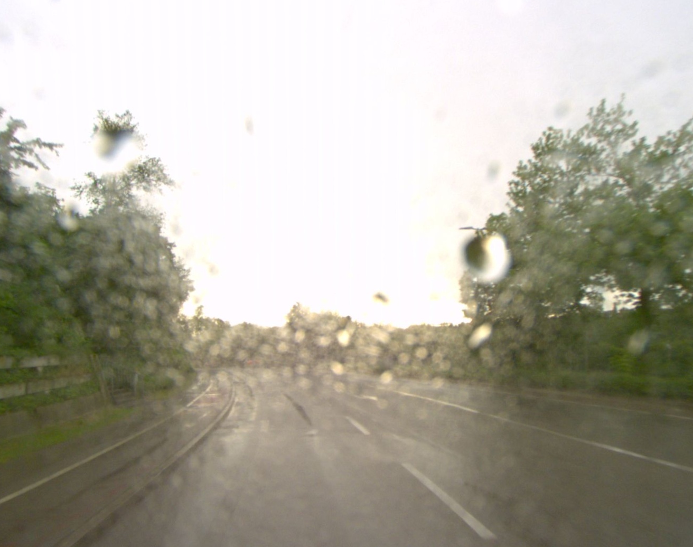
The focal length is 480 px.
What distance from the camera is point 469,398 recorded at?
601 inches

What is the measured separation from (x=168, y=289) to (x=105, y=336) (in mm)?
6041

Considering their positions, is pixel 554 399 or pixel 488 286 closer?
pixel 554 399

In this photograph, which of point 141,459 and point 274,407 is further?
point 274,407

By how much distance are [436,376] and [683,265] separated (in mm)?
13644

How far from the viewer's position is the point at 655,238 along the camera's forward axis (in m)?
14.6

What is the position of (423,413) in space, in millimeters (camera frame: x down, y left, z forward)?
(3635, -1937, 12185)

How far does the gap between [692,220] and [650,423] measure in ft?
18.9

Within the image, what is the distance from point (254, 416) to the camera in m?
13.7

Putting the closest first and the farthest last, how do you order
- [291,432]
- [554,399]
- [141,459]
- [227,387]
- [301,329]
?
[141,459] < [291,432] < [554,399] < [227,387] < [301,329]

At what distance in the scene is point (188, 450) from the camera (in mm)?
8218

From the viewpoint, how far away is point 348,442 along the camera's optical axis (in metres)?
8.63

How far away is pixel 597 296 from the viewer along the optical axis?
22.8 meters

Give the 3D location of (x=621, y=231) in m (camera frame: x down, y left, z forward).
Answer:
(-0.95, -7.16, 13.76)

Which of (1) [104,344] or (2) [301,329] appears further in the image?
(2) [301,329]

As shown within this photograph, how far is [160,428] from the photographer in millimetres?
11030

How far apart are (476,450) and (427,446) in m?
0.84

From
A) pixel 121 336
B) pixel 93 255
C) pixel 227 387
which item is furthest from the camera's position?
pixel 227 387

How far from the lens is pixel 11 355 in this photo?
385 inches

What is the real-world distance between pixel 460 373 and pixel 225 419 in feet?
52.0

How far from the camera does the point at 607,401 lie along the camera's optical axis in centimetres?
1361

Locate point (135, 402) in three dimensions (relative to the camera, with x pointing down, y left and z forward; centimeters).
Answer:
(495, 825, 1747)

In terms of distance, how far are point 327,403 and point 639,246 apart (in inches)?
375
